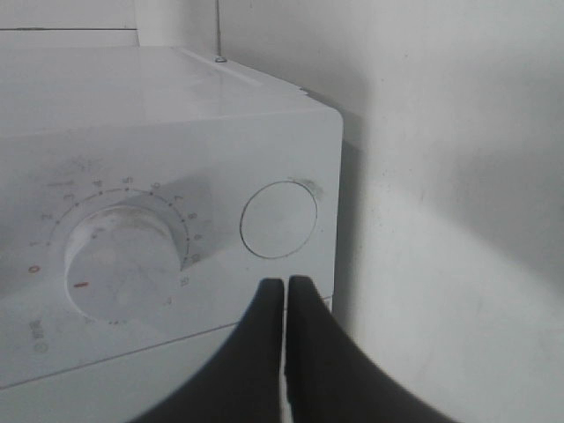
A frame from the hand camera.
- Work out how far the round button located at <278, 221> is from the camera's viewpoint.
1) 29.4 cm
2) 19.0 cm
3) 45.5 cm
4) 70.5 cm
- 2
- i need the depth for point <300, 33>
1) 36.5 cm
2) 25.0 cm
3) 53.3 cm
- 2
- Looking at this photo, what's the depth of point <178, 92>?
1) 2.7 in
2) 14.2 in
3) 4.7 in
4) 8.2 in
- 4
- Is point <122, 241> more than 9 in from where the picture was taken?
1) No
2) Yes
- 1
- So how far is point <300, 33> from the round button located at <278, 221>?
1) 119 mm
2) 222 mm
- 1
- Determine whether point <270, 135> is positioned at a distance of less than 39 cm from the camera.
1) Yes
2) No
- 1
